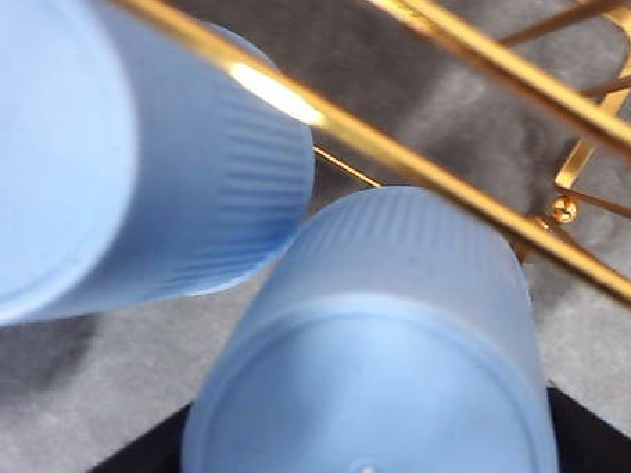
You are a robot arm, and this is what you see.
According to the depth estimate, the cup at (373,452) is 9.0 centimeters from the camera.
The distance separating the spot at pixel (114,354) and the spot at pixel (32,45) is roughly 19.0 centimeters.
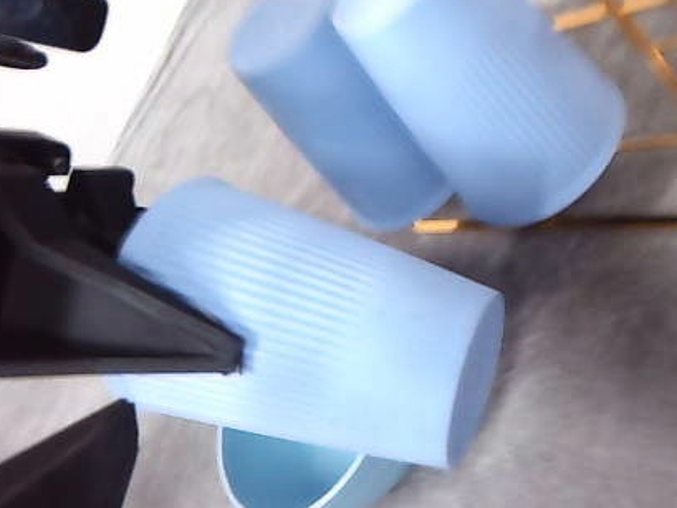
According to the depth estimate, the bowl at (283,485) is 37.3 centimeters from the camera.
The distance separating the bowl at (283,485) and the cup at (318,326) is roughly 19.9 centimeters.
